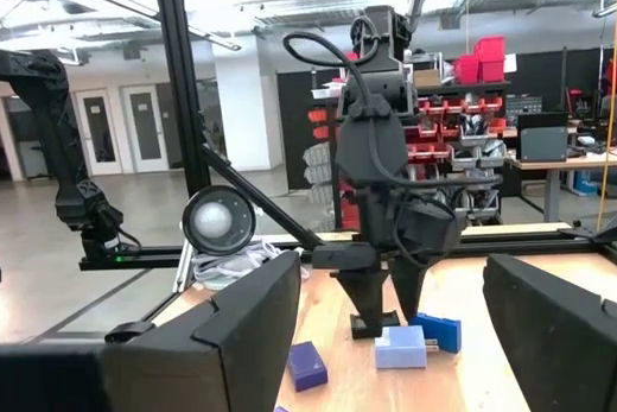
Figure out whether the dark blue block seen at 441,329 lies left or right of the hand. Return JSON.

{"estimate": "right"}

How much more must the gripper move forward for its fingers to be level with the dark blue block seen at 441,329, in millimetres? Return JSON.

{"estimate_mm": 266}

